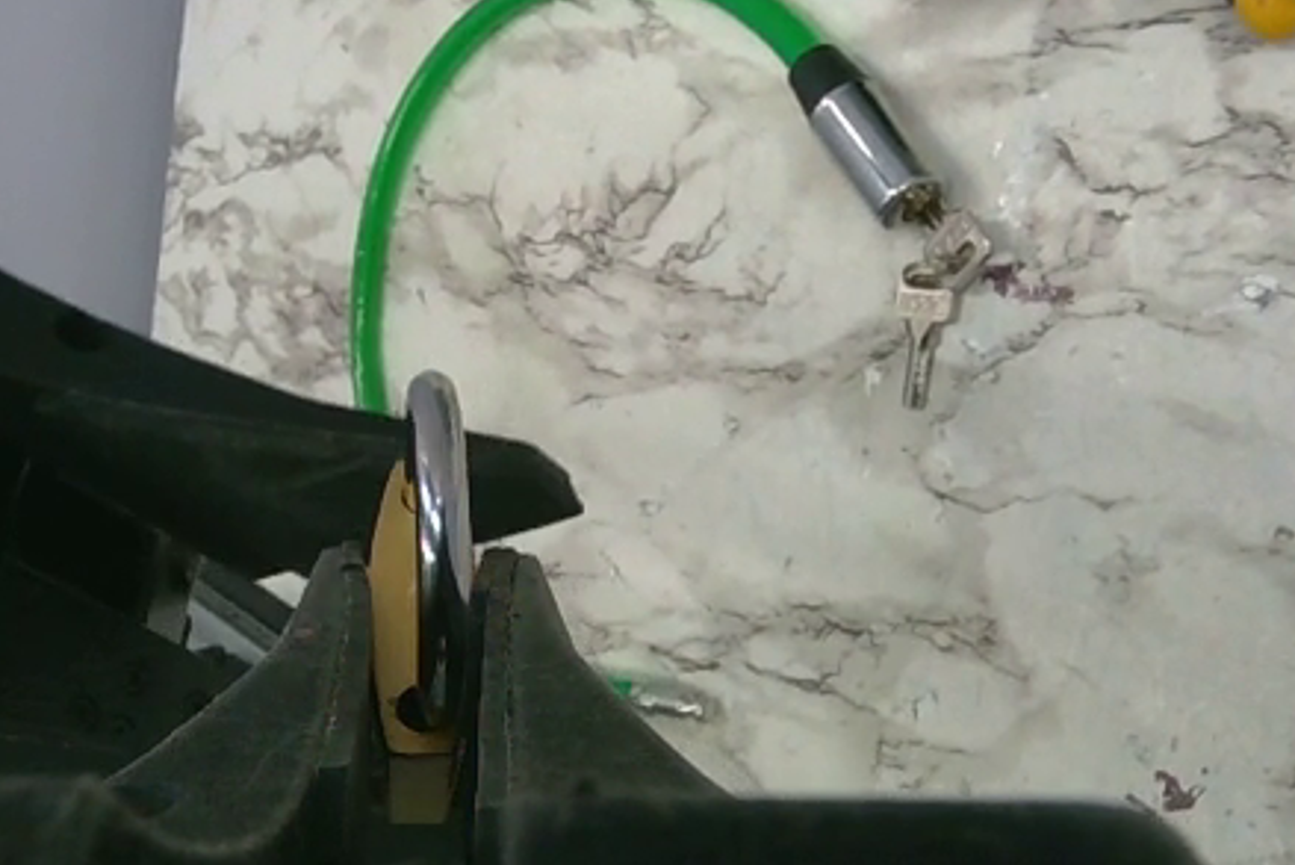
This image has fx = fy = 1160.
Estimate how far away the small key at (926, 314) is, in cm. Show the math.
Actual span ≈ 3.7 cm
Endpoints: (926, 267), (926, 400)
Span in the image = 400 - 267 = 133 px
Depth = focal length × actual span / span in the image = 1160 × 3.7 / 133 = 32.3 cm
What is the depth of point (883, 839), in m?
0.032
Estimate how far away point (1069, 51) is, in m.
0.296
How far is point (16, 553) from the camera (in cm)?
19.2
